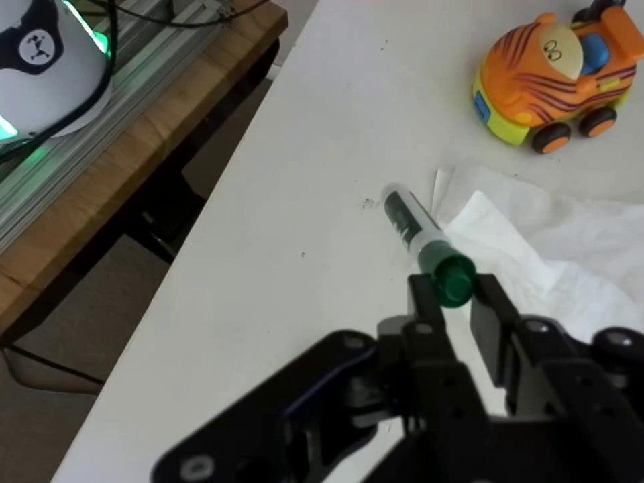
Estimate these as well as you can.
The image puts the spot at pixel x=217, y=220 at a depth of 36.7 centimetres.
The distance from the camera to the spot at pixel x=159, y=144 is 66.5 centimetres.
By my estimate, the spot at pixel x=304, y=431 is 9.7 centimetres from the camera.
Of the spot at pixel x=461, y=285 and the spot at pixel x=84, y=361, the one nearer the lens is the spot at pixel x=461, y=285.
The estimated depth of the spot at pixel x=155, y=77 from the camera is 67.3 centimetres.
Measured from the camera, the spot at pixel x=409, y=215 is 21.3 centimetres away.
